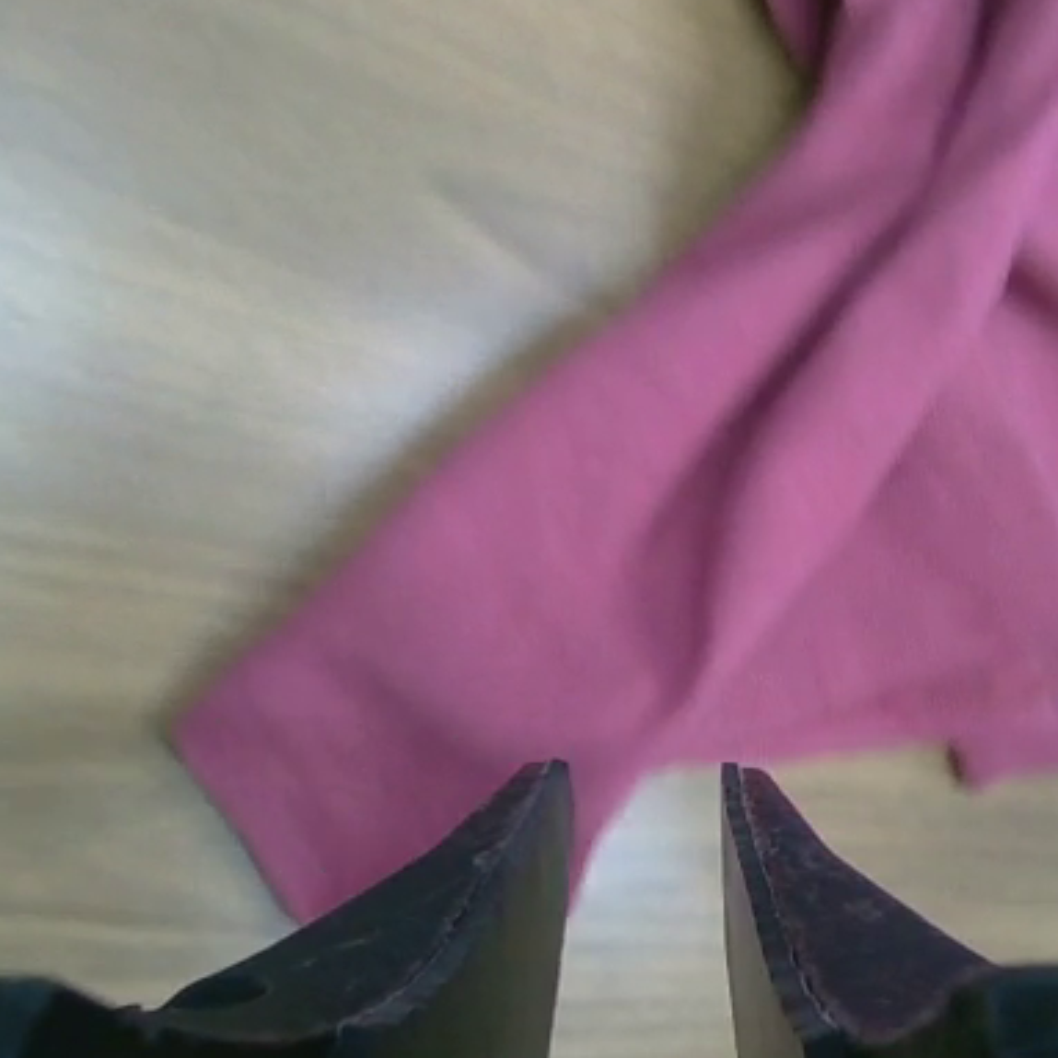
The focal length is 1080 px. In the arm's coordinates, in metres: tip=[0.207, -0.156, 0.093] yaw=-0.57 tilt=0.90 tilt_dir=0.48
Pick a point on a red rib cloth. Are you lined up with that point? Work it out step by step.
Red rib cloth: pixel (810, 512)
Going straight down, the gripper lands at: (436, 699)
Offset right in the image ≈ 0.091 m
Offset up in the image ≈ 0.037 m
Image right, in the arm's axes = (cos(yaw), sin(yaw)) = (cos(-0.57), sin(-0.57)) = (0.842, -0.540)
Image up, in the arm's axes = (-sin(yaw), cos(yaw)) = (0.540, 0.842)
Move = offset right × image right + offset up × image up = 0.091 × (0.842, -0.540) + 0.037 × (0.540, 0.842) = (0.097, -0.018) m
Goal = tip + move = (0.207, -0.156) + (0.097, -0.018) = (0.304, -0.174) m
Distance to move = √(0.097² + (-0.018)²) = 0.099 m
Lined up (within 0.02 m)? 0.099 ≥ 0.02, so no
